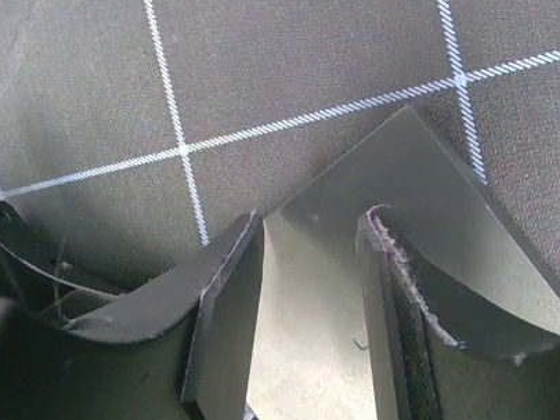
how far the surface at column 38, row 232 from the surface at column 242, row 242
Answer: 16.4cm
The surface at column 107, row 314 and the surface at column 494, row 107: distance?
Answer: 12.5cm
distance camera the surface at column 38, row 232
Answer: 25.0cm
